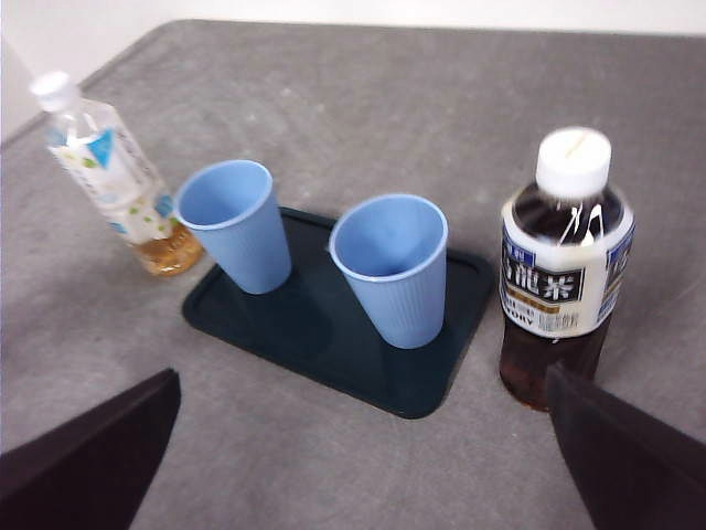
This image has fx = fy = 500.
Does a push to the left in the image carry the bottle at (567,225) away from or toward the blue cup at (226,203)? toward
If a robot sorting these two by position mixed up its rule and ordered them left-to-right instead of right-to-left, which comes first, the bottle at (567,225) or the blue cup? the blue cup
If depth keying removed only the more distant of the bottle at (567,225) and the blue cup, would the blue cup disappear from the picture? yes
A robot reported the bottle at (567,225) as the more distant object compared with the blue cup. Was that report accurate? no
